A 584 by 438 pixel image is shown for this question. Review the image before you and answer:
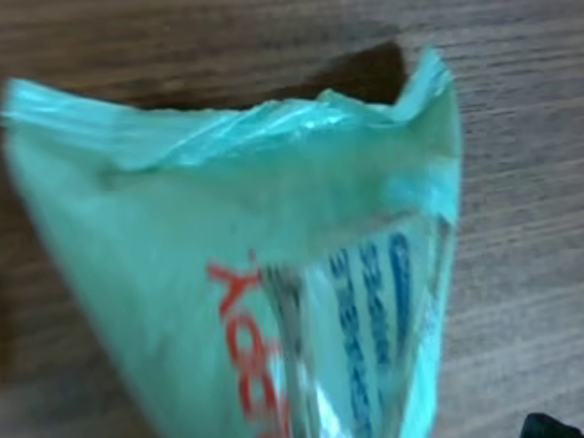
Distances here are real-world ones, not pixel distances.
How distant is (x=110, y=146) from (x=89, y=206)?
0.010 meters

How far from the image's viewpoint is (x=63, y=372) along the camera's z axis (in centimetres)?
11.1

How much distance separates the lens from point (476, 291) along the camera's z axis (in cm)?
14.5

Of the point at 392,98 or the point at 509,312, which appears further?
the point at 509,312

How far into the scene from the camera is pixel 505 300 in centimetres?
15.0

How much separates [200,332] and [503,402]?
0.107 meters

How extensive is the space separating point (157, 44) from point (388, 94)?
0.048m

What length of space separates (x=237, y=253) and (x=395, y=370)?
0.031 meters

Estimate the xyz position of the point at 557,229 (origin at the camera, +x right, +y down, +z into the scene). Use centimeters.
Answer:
(6.6, 0.3, 15.0)

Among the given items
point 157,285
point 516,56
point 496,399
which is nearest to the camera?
point 157,285

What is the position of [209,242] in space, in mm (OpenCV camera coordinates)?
(-12, 3, 83)

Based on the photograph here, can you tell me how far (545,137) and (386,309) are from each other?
76 millimetres

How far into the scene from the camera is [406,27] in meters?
0.121

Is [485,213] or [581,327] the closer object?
[485,213]

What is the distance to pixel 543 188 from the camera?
0.145m

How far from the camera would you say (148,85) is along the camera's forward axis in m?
0.104

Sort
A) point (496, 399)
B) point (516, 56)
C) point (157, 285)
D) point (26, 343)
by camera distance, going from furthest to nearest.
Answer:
point (496, 399)
point (516, 56)
point (26, 343)
point (157, 285)

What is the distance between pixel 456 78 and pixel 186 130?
66 mm

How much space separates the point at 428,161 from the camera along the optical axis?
10.1cm

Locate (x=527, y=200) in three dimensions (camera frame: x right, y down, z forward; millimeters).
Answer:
(56, -4, 144)

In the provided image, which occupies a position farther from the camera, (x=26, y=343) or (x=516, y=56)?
(x=516, y=56)

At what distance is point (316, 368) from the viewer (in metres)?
0.084

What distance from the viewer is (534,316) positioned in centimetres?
15.4
